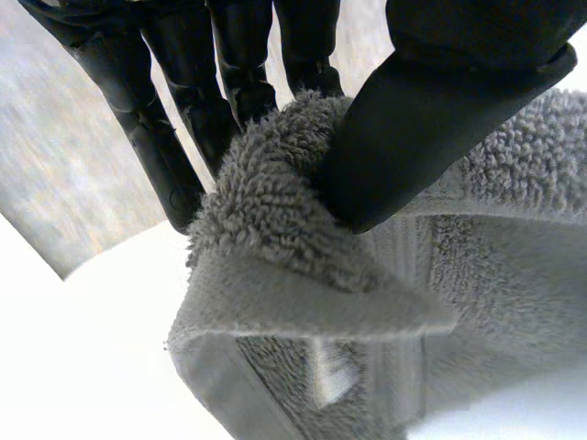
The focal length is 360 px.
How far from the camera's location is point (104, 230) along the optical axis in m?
0.687

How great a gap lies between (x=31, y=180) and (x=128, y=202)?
158 mm

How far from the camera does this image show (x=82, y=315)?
0.554 metres

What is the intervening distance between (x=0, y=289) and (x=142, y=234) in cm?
23.5

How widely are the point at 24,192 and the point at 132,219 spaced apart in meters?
0.179

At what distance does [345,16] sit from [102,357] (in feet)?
2.322

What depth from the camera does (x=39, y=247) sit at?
2.160ft

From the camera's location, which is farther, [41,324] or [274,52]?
[274,52]

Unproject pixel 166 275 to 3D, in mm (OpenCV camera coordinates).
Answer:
(-206, 85, 579)

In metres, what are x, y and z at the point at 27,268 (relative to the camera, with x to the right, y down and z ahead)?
(-0.459, 0.078, 0.615)

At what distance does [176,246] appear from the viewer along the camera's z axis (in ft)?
2.077

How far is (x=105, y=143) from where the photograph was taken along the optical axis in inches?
24.87

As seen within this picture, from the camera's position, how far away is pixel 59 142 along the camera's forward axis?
1.995ft

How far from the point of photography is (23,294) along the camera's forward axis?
1.883ft

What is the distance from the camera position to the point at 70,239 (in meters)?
0.672

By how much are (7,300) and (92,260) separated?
163 mm

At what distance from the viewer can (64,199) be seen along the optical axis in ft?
2.111

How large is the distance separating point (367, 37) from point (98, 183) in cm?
58.5

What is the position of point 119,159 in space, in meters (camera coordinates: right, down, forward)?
(-0.316, -0.116, 0.648)

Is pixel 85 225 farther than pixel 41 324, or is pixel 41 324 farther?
pixel 85 225

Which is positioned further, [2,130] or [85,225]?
[85,225]
